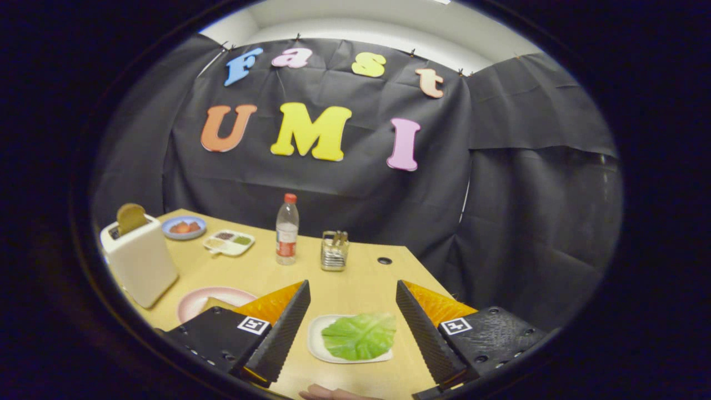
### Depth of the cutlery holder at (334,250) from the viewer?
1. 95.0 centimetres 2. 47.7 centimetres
2

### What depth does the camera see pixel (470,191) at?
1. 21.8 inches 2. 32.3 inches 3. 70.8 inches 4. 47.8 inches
2

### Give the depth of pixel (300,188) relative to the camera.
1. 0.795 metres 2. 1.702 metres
1

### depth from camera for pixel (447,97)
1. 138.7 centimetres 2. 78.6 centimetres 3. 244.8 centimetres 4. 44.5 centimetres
2

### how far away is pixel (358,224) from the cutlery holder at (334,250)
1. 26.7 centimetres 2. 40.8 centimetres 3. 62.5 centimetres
2

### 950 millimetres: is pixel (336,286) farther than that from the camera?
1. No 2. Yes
1

